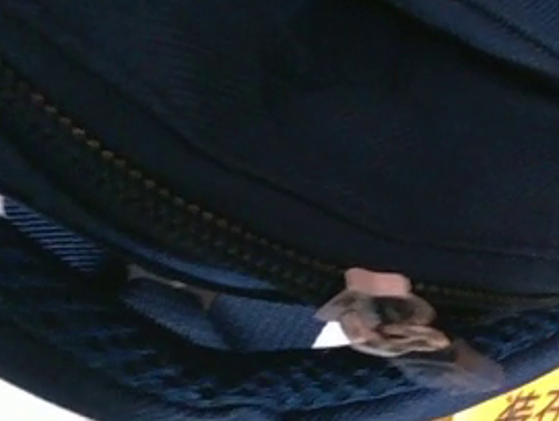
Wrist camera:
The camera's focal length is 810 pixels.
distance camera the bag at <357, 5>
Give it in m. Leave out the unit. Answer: 0.111
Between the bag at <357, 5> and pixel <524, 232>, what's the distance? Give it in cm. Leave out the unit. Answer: 4.0
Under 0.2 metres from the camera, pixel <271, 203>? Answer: Yes
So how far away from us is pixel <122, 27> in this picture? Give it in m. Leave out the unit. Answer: 0.092
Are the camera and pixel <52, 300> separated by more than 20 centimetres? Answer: No
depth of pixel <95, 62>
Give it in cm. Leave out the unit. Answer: 9.1
